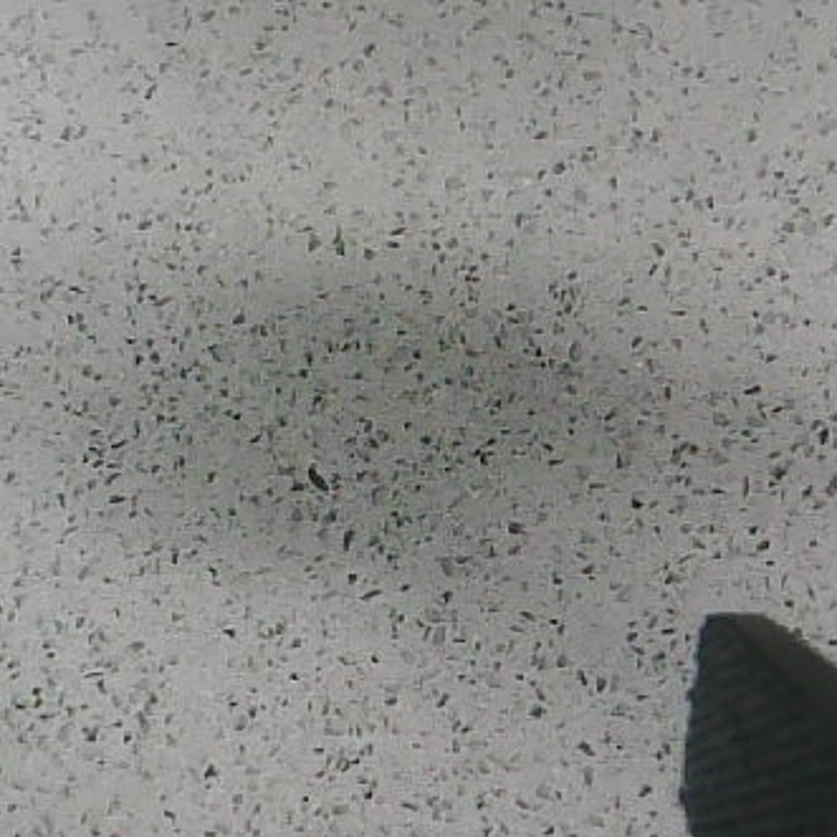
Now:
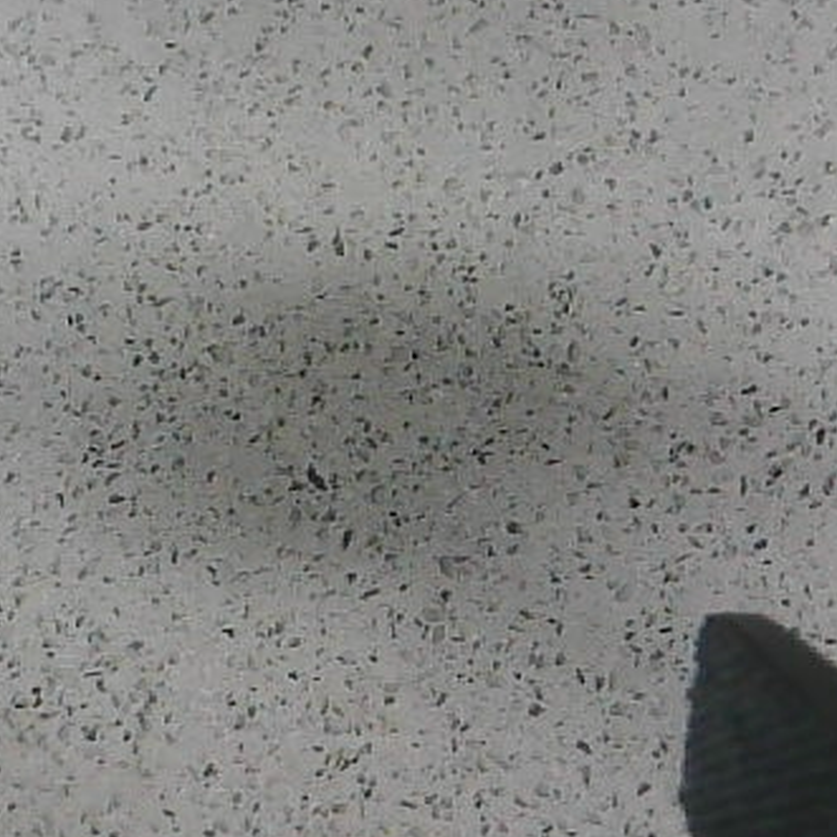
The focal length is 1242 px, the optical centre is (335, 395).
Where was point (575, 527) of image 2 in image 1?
[577, 527]
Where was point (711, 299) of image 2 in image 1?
[714, 299]
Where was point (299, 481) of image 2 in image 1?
[300, 482]
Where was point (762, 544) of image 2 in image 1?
[764, 545]
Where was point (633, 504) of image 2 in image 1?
[635, 505]
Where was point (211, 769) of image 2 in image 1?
[211, 771]
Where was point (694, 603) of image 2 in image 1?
[696, 603]
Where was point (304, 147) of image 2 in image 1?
[306, 146]
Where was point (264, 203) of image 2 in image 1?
[265, 202]
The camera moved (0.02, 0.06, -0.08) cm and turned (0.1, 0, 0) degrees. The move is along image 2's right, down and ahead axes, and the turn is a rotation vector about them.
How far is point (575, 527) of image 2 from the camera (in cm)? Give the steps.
Match in image 1: (577, 527)
Lens distortion: small
Corrected for the turn = (577, 527) rotated by (-0.1, 0, 0) degrees = (577, 529)
Disparity in x = 577 - 575 = 2 px, too small to triangulate
Depth: about 24.2 cm
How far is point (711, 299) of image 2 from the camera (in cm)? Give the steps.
Match in image 1: (714, 299)
Lens distortion: small
Corrected for the turn = (714, 299) rotated by (-0.1, 0, 0) degrees = (714, 301)
Disparity in x = 714 - 711 = 3 px, too small to triangulate
Depth: about 25.1 cm
